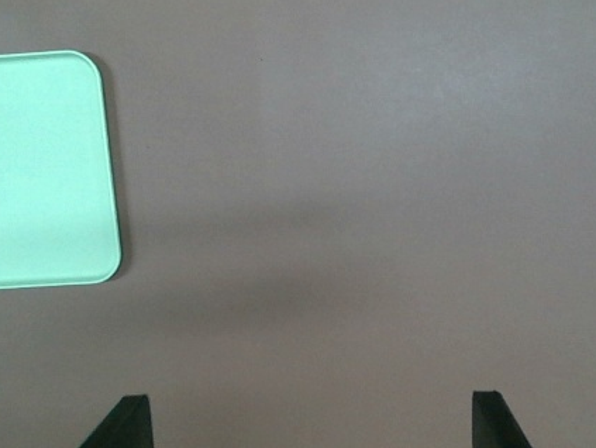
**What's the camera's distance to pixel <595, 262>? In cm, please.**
60.0

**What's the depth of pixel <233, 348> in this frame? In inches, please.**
26.2

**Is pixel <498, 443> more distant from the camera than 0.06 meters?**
Yes

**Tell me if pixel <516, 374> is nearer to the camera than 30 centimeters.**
No

